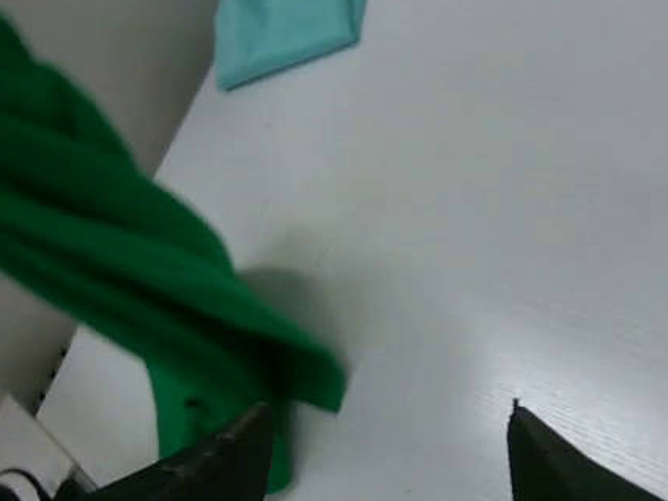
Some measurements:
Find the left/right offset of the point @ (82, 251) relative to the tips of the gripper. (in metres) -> 0.177 m to the left
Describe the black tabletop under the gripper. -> The tabletop is not black; it is a pale whitish grey with a soft sheen.
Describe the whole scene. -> A pale, slightly shiny tabletop fills most of the view, with a dark green cloth draped in folds at the left and a piece of teal fabric at the top edge. Two dark gripper fingers poke in from the bottom. Beyond the table's left edge is a greyish area, with part of a white object and a dark cable in the lower left corner.
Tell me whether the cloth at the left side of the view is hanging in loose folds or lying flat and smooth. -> It is hanging in loose folds, with its lower part reaching the table.
